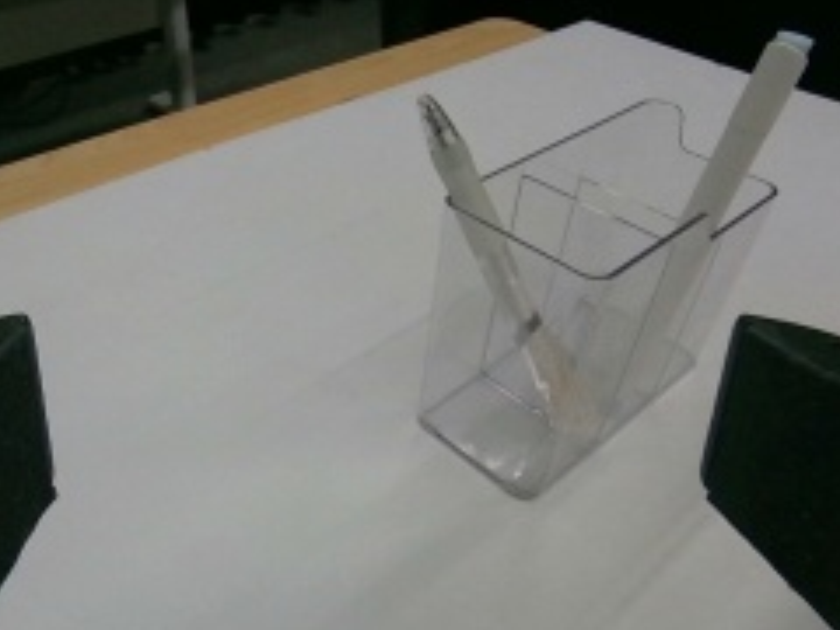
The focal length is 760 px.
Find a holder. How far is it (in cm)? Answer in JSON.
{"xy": [593, 197], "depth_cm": 29.8}
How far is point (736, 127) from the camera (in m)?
0.239
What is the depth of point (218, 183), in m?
0.458
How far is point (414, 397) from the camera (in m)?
0.327
